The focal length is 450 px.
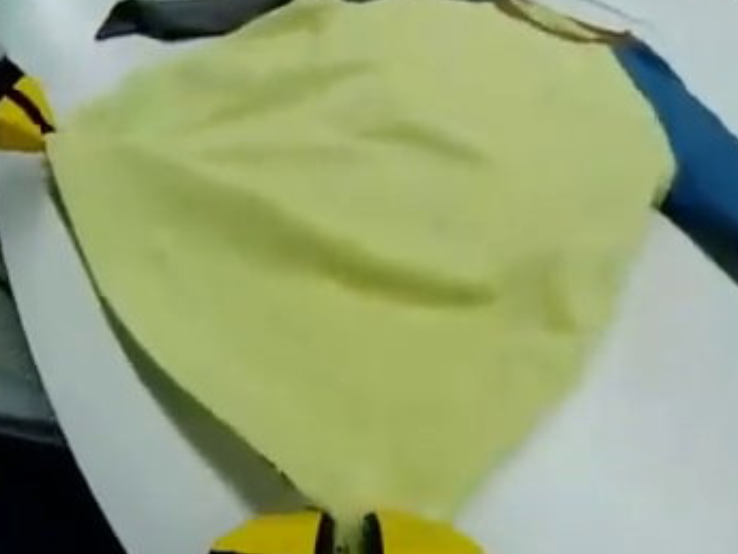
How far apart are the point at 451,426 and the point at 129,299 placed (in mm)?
139

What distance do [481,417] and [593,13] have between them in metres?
0.438

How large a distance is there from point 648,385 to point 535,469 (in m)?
0.059

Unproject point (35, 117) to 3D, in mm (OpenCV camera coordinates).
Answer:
(-202, -103, 212)

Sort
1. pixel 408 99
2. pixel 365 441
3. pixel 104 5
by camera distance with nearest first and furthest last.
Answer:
pixel 365 441 < pixel 408 99 < pixel 104 5

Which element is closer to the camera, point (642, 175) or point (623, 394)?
point (623, 394)

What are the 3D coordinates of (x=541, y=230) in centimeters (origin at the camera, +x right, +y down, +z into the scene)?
(7.6, -2.1, 18.9)

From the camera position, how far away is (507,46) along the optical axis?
301 millimetres

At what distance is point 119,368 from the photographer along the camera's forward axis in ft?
0.520

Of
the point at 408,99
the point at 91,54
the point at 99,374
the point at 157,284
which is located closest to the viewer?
the point at 99,374

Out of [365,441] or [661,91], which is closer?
[365,441]

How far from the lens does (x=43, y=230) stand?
0.683ft

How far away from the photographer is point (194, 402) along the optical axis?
15.0 centimetres

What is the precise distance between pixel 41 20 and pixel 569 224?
0.786 metres

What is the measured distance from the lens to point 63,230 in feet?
0.678

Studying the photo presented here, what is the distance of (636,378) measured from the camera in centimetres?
15.0

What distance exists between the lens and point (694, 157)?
22.0cm

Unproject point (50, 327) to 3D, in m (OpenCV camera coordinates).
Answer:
(-0.145, 0.022, 0.171)

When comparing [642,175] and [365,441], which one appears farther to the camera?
[642,175]

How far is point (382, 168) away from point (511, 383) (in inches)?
4.65

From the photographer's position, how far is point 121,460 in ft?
0.449

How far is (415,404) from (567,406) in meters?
0.055

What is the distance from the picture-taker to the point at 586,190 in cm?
20.4
